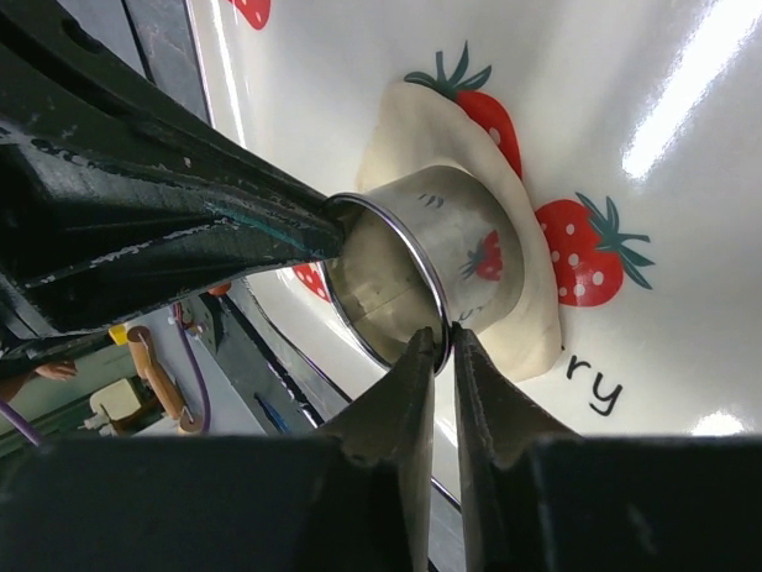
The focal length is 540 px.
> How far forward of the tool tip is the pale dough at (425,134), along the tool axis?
About 0.061m along the axis.
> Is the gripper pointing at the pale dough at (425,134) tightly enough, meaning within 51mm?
yep
